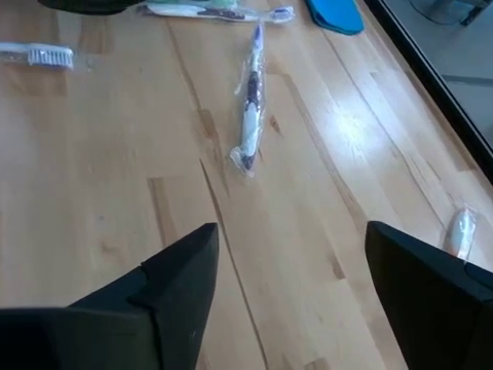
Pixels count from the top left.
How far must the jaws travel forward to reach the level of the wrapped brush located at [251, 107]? 22.1 cm
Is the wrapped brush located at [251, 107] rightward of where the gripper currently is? No
